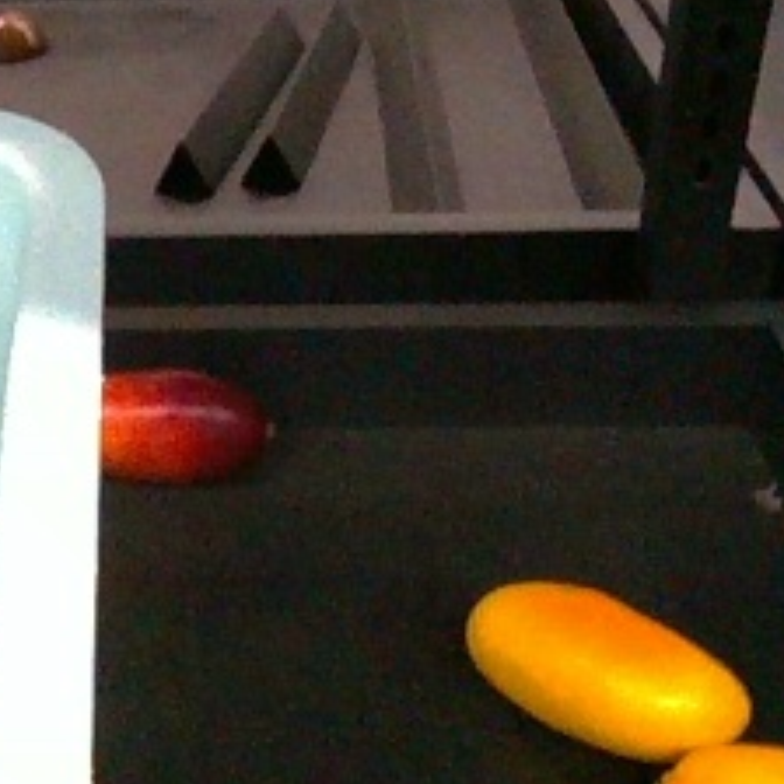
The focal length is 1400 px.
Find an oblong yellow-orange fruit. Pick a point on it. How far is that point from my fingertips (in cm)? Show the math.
Where the fingertips would meet: pixel (337, 735), depth ≈ 10.0 cm
Oblong yellow-orange fruit: pixel (621, 684), depth ≈ 59.4 cm
Ahead = object depth − fingertip depth = 59.4 − 10.0 = 49.4 cm
Right of the fingertips ≈ 16.0 cm
Down from the fingertips ≈ 8.9 cm
Straight-line distance = √(ahead² + right² + down²) = √(49.4² + 16.0² + 8.9²) = 52.7 cm
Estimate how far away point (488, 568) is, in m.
0.72
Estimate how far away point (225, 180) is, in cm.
106.6
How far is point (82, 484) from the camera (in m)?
0.24
